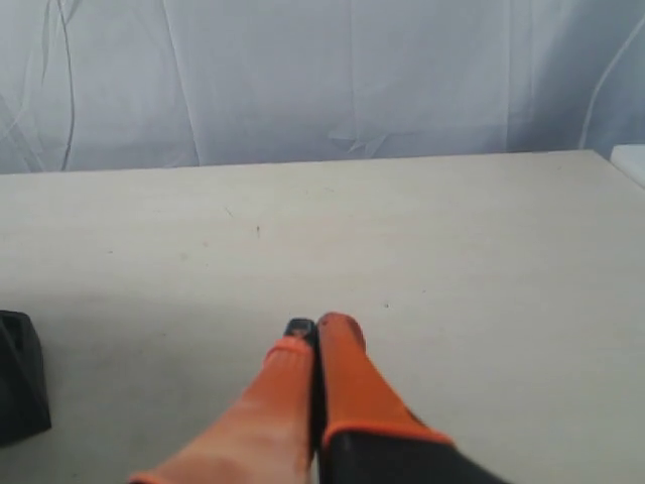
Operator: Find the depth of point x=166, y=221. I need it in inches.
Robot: 22.4 in
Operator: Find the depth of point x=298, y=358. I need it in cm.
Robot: 9.3 cm
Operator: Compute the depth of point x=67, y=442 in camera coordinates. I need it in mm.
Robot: 321 mm
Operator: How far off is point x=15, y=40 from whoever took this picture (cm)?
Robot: 71.6 cm
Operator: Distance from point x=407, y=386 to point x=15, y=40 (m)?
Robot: 0.724 m
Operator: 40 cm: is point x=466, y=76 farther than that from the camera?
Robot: yes
